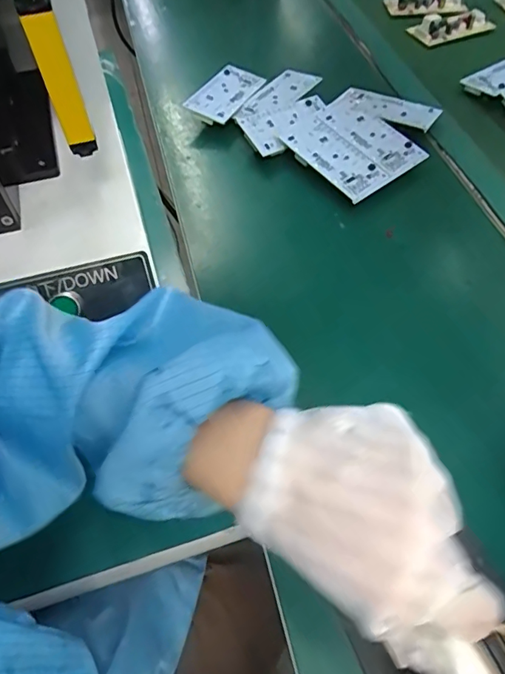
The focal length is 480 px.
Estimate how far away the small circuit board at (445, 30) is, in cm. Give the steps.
Opposite edges: (410, 35), (485, 14)
Real span ≈ 11.2 cm
Span in pixels = √((485 − 410)² + (35 − 14)²) = 78 px
Depth = focal length × real span / span in pixels = 480 × 11.2 / 78 = 68.9 cm
